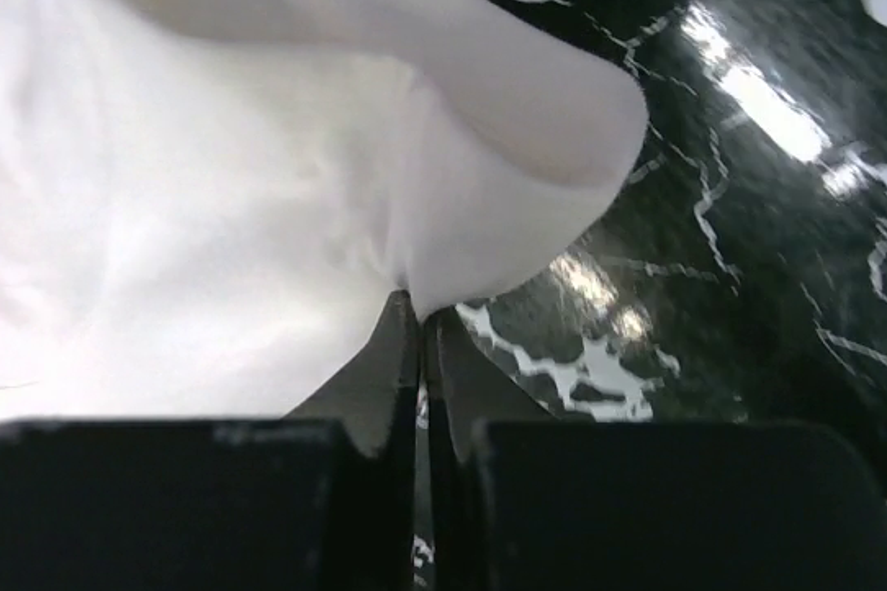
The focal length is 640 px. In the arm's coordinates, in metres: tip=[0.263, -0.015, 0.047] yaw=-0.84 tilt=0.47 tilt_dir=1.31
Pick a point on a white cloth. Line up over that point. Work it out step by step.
White cloth: at (207, 117)
Where the gripper would land: (441, 272)
Offset right in the picture: about -0.070 m
Offset up in the picture: about 0.031 m
Picture right, in the arm's axes = (cos(yaw), sin(yaw)) = (cos(-0.84), sin(-0.84)) = (0.667, -0.745)
Picture up, in the arm's axes = (-sin(yaw), cos(yaw)) = (0.745, 0.667)
Move = offset right * picture right + offset up * picture up = -0.070 * (0.667, -0.745) + 0.031 * (0.745, 0.667) = (-0.024, 0.073) m
Goal = tip + move = (0.263, -0.015) + (-0.024, 0.073) = (0.239, 0.058) m
Length of the move = sqrt((-0.024)^2 + 0.073^2) = 0.077 m
Lined up already (within 0.02 m)? 0.077 >= 0.02, so no
